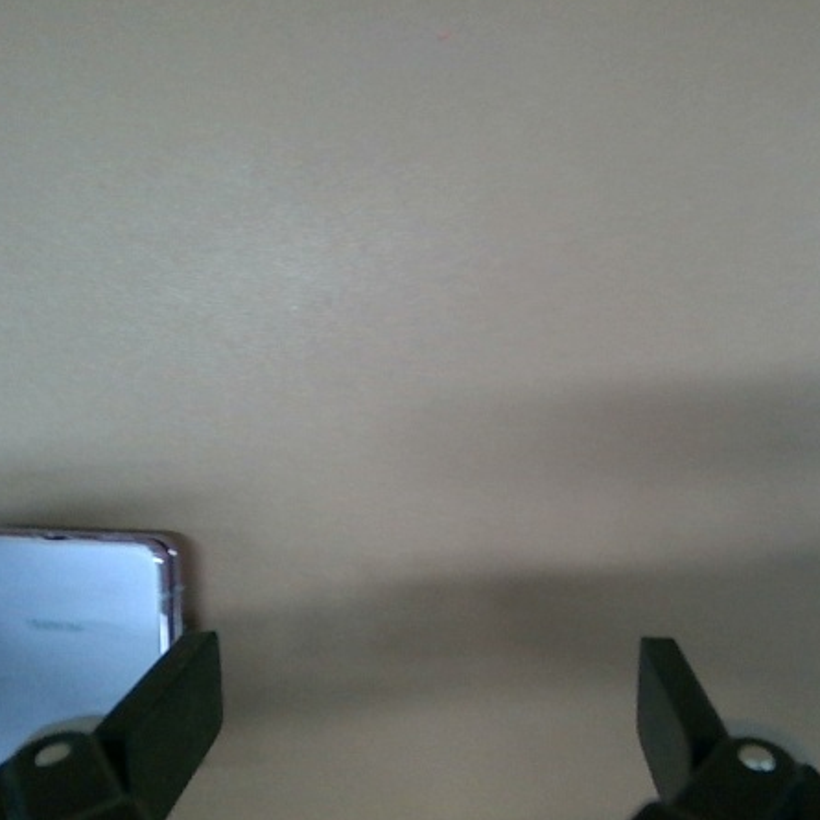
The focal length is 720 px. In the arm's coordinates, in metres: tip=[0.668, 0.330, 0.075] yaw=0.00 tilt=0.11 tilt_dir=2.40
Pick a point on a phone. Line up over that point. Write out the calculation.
Phone: at (56, 640)
Where the gripper would land: (469, 559)
Gap right in the picture ~ -0.140 m
Gap up in the picture ~ -0.024 m
Picture right, in the arm's axes = (cos(yaw), sin(yaw)) = (cos(0.00), sin(0.00)) = (1.000, 0.000)
Picture up, in the arm's axes = (-sin(yaw), cos(yaw)) = (0.000, 1.000)
Move = gap right * picture right + gap up * picture up = -0.140 * (1.000, 0.000) + (-0.024) * (0.000, 1.000) = (-0.140, -0.024) m
Target = tip + move = (0.668, 0.330) + (-0.140, -0.024) = (0.528, 0.306) m
Length of the move = sqrt((-0.140)**2 + (-0.024)**2) = 0.142 m
Lined up to begin with (within 0.02 m)? 0.142 >= 0.02, so no
